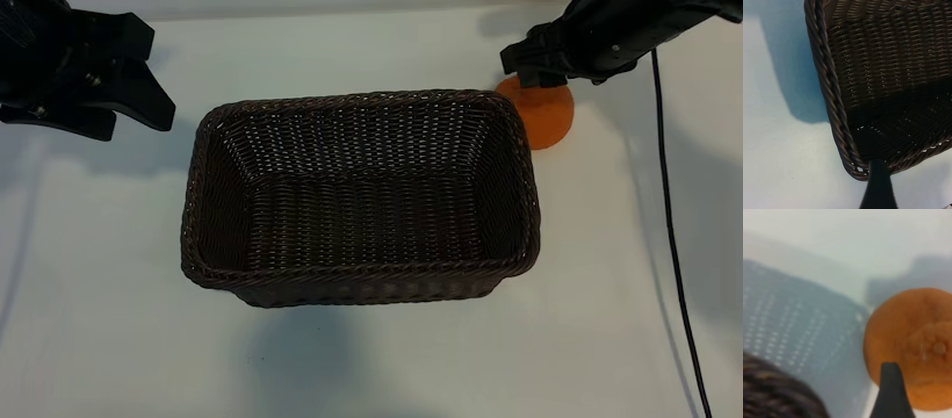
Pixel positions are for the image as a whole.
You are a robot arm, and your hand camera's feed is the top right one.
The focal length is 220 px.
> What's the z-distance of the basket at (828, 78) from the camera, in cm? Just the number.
20.8
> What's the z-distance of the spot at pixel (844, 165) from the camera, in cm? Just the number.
23.7
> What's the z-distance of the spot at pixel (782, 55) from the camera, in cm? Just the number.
27.8
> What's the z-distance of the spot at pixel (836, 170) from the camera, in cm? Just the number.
35.2
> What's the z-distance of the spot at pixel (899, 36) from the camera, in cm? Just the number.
31.8
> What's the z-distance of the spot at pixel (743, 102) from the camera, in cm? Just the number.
27.2
